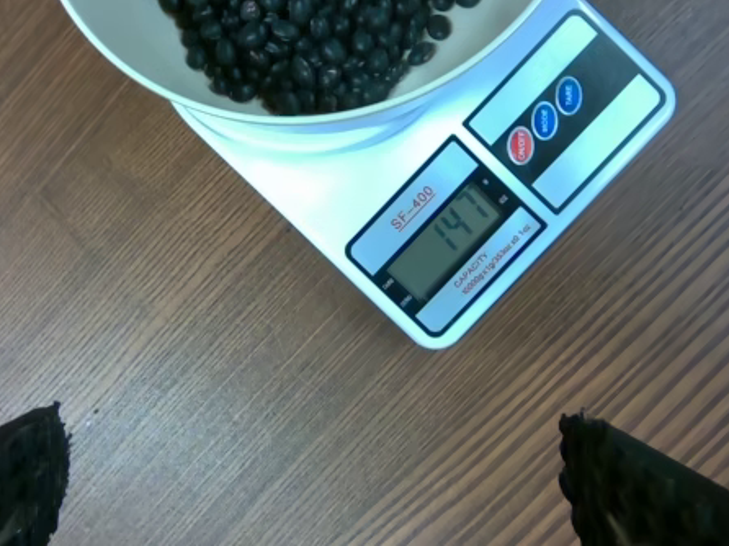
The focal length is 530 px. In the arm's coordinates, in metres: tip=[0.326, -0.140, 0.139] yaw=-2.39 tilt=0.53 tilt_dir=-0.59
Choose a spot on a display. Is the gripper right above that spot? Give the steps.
Display: at (465, 221)
Where the gripper would land: (368, 346)
Offset right in the image ~ 0.041 m
Offset up in the image ~ 0.054 m
Image right, in the arm's axes = (cos(yaw), sin(yaw)) = (cos(-2.39), sin(-2.39)) = (-0.731, -0.683)
Image up, in the arm's axes = (-sin(yaw), cos(yaw)) = (0.683, -0.731)
Move = offset right * image right + offset up * image up = 0.041 * (-0.731, -0.683) + 0.054 * (0.683, -0.731) = (0.007, -0.067) m
Goal = tip + move = (0.326, -0.140) + (0.007, -0.067) = (0.333, -0.207) m
Distance to move = sqrt(0.007**2 + (-0.067)**2) = 0.067 m
Lined up (within 0.02 m)? 0.067 >= 0.02, so no
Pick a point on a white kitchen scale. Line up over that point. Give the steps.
White kitchen scale: at (432, 208)
Where the gripper would land: (368, 346)
Offset right in the image ~ 0.028 m
Offset up in the image ~ 0.060 m
Image right, in the arm's axes = (cos(yaw), sin(yaw)) = (cos(-2.39), sin(-2.39)) = (-0.731, -0.683)
Image up, in the arm's axes = (-sin(yaw), cos(yaw)) = (0.683, -0.731)
Move = offset right * image right + offset up * image up = 0.028 * (-0.731, -0.683) + 0.060 * (0.683, -0.731) = (0.021, -0.063) m
Goal = tip + move = (0.326, -0.140) + (0.021, -0.063) = (0.347, -0.203) m
Distance to move = sqrt(0.021**2 + (-0.063)**2) = 0.066 m
Lined up already (within 0.02 m)? 0.066 >= 0.02, so no
